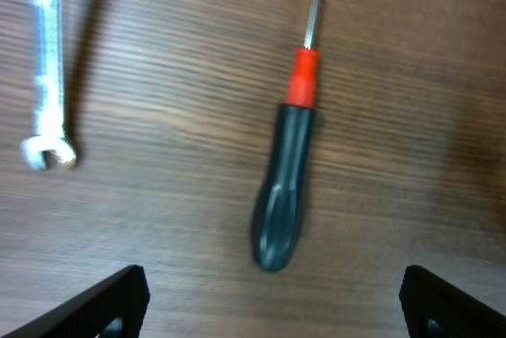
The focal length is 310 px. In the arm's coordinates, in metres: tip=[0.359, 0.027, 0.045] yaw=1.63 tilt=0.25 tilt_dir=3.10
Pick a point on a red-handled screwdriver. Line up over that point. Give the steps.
Red-handled screwdriver: at (281, 198)
Spot straight below the gripper: (271, 226)
Offset right in the image ≈ 0.005 m
Offset up in the image ≈ 0.013 m
Image right, in the arm's axes = (cos(yaw), sin(yaw)) = (cos(1.63), sin(1.63)) = (-0.059, 0.998)
Image up, in the arm's axes = (-sin(yaw), cos(yaw)) = (-0.998, -0.059)
Move = offset right * image right + offset up * image up = 0.005 * (-0.059, 0.998) + 0.013 * (-0.998, -0.059) = (-0.013, 0.004) m
Target = tip + move = (0.359, 0.027) + (-0.013, 0.004) = (0.346, 0.031) m
Distance to move = sqrt((-0.013)^2 + 0.004^2) = 0.014 m
Lined up before the move (within 0.02 m)? 0.014 < 0.02, so yes
